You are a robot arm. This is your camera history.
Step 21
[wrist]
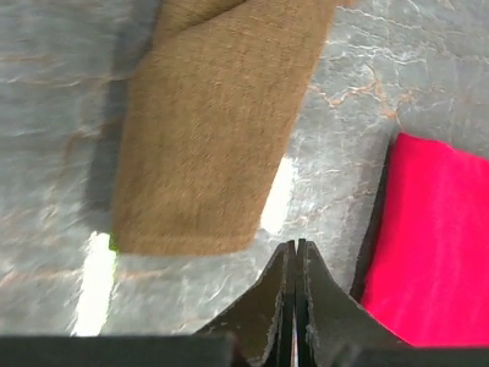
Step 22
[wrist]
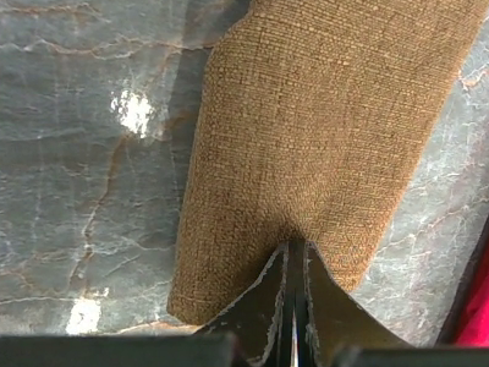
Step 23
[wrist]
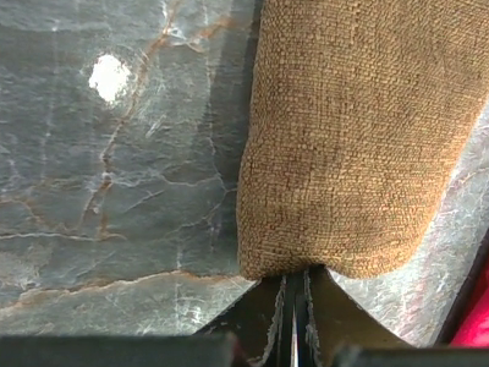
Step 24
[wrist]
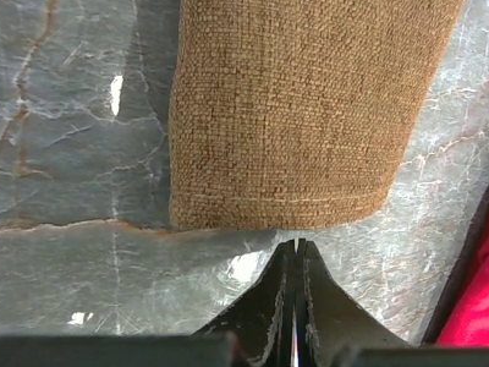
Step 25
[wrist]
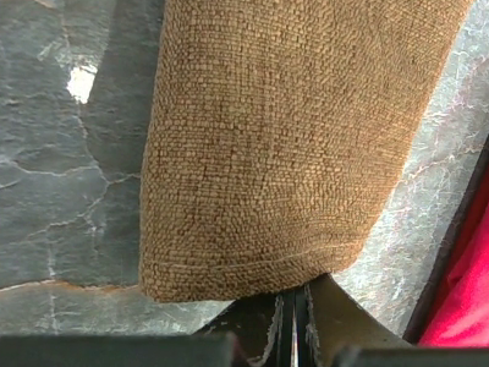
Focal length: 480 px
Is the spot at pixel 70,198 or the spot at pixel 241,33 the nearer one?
The spot at pixel 241,33
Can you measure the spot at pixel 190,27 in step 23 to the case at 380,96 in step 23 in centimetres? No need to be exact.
5cm
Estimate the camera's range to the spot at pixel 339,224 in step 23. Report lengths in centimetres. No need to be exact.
12cm
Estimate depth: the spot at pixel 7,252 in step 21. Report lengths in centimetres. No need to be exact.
20cm
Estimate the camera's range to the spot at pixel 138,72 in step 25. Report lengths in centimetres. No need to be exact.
11cm
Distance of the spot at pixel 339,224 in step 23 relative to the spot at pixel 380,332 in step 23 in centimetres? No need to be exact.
4cm
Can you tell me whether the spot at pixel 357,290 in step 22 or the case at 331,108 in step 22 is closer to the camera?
The case at 331,108 in step 22
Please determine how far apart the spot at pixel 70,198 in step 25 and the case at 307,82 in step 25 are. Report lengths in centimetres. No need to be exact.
6cm
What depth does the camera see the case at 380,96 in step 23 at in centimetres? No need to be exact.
11cm
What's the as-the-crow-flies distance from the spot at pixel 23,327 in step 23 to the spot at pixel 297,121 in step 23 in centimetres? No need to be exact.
8cm
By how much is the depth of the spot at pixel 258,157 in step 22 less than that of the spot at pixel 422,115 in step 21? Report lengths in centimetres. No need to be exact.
18cm
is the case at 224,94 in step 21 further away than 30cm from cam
No
